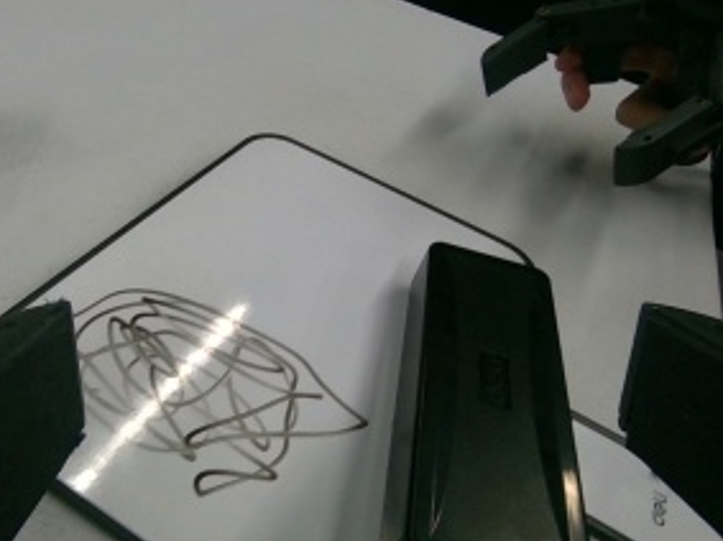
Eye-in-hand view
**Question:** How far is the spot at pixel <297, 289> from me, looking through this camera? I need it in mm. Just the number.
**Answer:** 223

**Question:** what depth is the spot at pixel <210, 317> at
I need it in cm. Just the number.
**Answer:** 20.1

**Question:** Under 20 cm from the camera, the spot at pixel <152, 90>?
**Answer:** no

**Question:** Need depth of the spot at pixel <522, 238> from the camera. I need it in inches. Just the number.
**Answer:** 11.7

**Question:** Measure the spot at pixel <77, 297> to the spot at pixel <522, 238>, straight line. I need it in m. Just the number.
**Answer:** 0.214

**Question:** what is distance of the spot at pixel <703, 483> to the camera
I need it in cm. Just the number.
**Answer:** 7.9

